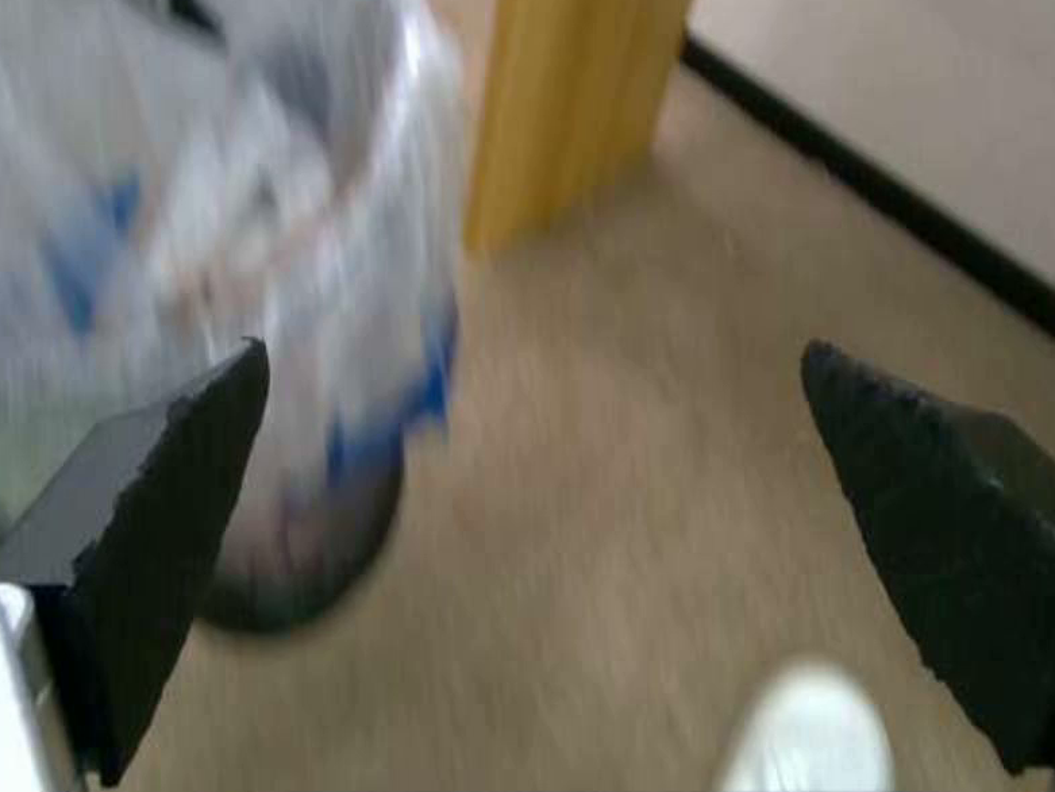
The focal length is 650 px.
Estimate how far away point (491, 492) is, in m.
0.607
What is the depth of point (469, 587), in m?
0.553
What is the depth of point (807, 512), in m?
0.649
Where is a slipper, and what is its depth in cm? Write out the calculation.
Position in the image: (809, 735)
Edge pixels: (738, 728), (885, 728)
Apparent size = 885 − 738 = 147 px
True size ≈ 11.4 cm
Distance = focal length × true size ÷ apparent size = 650 × 11.4 ÷ 147 = 50.4 cm
